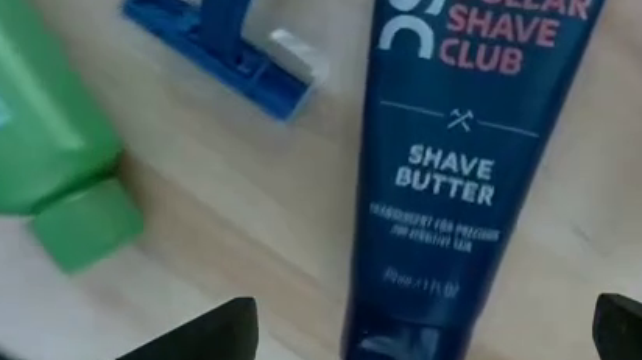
**If the camera photo were rotated 180 degrees, which side of the blue razor at column 231, row 22 would the green bottle at column 2, row 116 appear on: left or right?**
right

**If the box drawn around the green bottle at column 2, row 116 is expanded until it covers the blue razor at column 231, row 22 too, which vertical edge of the box stays where it was, the right or left one?**
left

